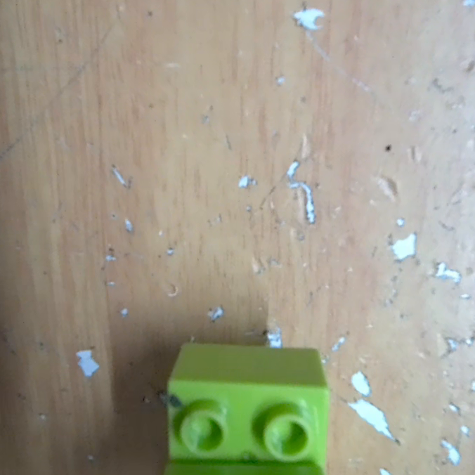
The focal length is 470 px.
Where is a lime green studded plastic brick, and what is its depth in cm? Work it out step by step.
Location: (249, 398)
Edge pixels: (168, 399), (328, 408)
Span in pixels = √((328 - 168)² + (408 - 399)²) = 160 px
Actual span ≈ 3.0 cm
Distance from the camera = focal length × actual span / span in pixels = 470 × 3.0 / 160 = 8.8 cm
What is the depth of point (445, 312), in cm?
12.4
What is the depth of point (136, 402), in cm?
13.4
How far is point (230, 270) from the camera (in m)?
0.124
